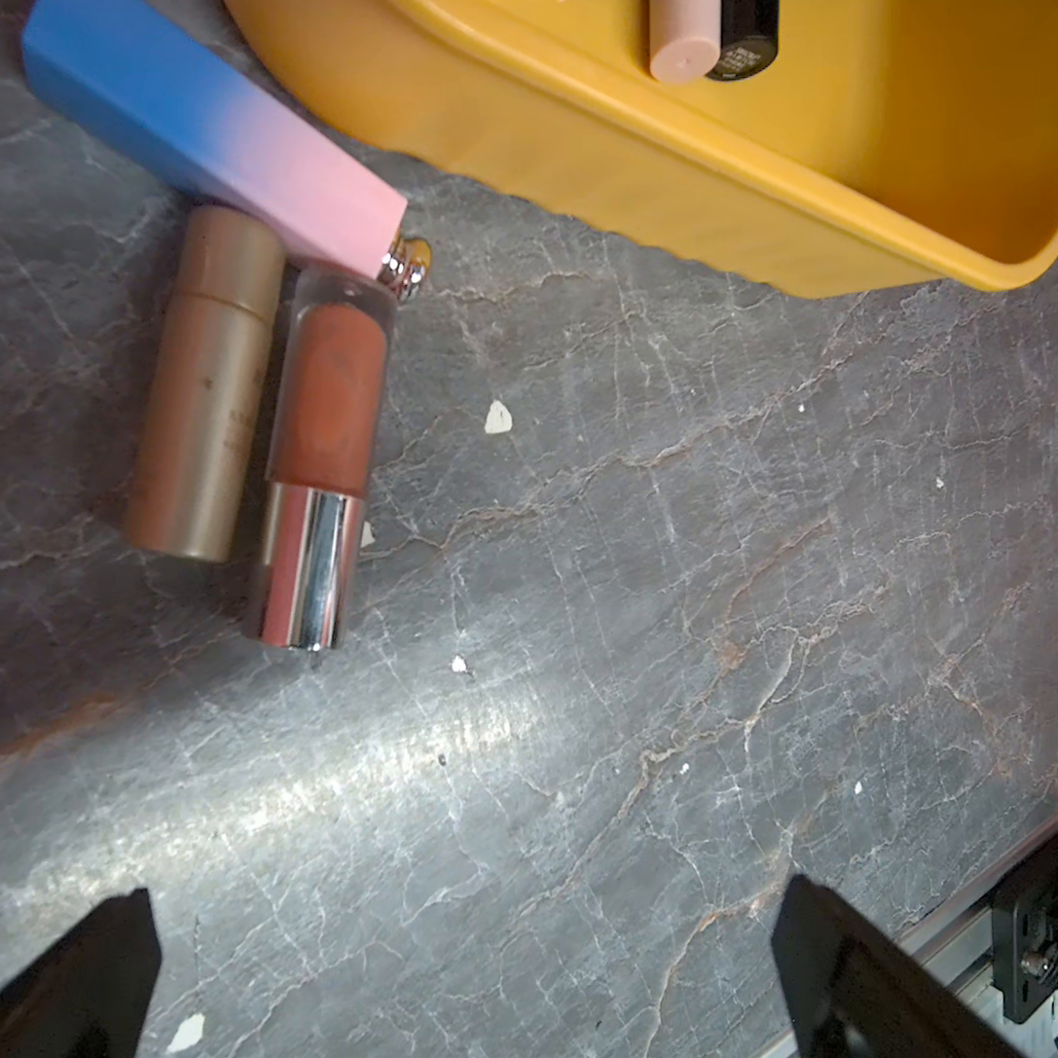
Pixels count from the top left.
**Question:** How long is the matte tan tube @ (203, 386) please (centimeters)?
**Answer:** 6.4

**Question:** In the actual world, the matte tan tube @ (203, 386) is how far from the square blue-to-pink tube @ (212, 123) (centimeters)?
**Answer:** 4.6

